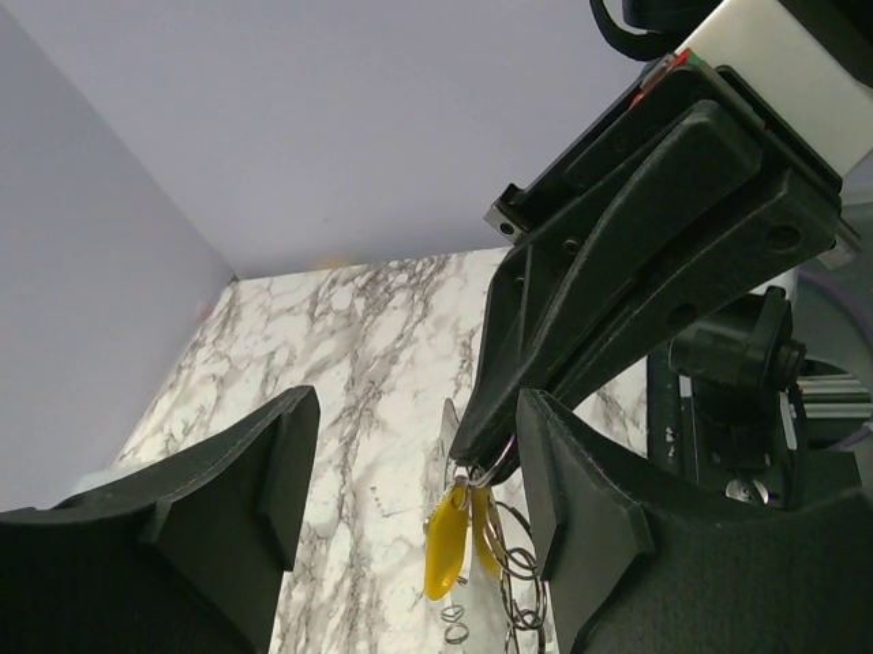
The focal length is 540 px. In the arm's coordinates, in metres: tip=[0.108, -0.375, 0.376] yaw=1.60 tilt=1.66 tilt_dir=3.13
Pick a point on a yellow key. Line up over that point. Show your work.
Yellow key: pixel (446, 527)
Going straight down, the gripper lands at: (458, 466)
Gap right in the picture ≈ -0.011 m
Gap up in the picture ≈ -0.012 m
Picture right, in the arm's axes = (cos(yaw), sin(yaw)) = (cos(1.60), sin(1.60)) = (-0.029, 1.000)
Picture up, in the arm's axes = (-sin(yaw), cos(yaw)) = (-1.000, -0.029)
Move = gap right * picture right + gap up * picture up = -0.011 * (-0.029, 1.000) + (-0.012) * (-1.000, -0.029) = (0.012, -0.011) m
Goal = tip + move = (0.108, -0.375) + (0.012, -0.011) = (0.120, -0.386) m
Length of the move = sqrt(0.012^2 + (-0.011)^2) = 0.016 m
Lined up already (within 0.02 m)? 0.016 < 0.02, so yes
